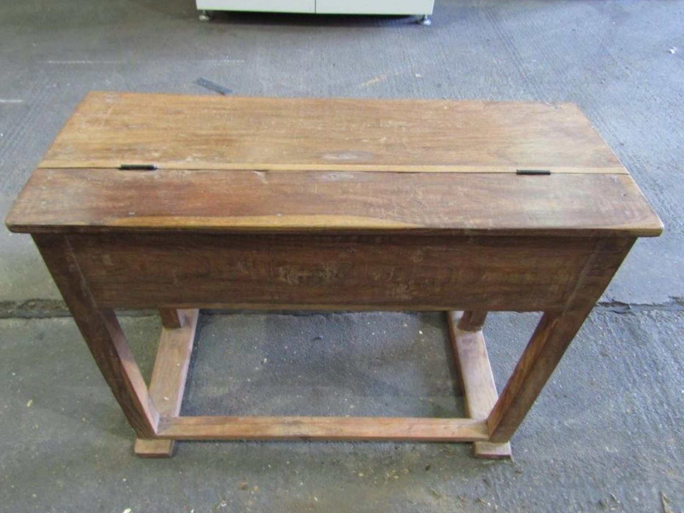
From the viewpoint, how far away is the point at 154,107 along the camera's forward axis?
99cm

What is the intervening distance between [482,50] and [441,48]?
0.21 meters

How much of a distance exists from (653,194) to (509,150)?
1333mm

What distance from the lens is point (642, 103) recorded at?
2.41 m

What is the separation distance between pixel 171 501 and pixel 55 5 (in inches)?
119

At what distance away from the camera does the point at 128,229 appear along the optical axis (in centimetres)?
73

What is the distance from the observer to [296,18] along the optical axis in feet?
9.68

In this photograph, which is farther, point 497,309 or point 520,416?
point 520,416

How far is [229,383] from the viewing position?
1.33m

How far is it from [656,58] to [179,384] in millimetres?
2840

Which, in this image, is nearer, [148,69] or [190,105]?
[190,105]

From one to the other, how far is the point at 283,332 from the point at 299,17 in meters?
2.19

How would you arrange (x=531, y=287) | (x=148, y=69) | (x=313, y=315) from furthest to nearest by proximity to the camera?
(x=148, y=69) → (x=313, y=315) → (x=531, y=287)

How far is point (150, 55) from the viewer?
101 inches

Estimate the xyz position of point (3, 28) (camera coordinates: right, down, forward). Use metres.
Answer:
(-1.82, -1.23, 2.75)

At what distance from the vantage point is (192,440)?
3.97ft

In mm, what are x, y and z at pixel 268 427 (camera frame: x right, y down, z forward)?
(-167, 388, 1164)

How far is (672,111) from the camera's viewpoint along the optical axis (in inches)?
93.2

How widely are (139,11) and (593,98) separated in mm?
2482

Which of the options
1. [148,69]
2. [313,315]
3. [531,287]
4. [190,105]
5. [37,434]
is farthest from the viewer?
[148,69]

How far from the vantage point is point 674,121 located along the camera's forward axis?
90.8 inches

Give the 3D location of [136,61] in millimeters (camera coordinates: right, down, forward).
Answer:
(-1007, -957, 2520)
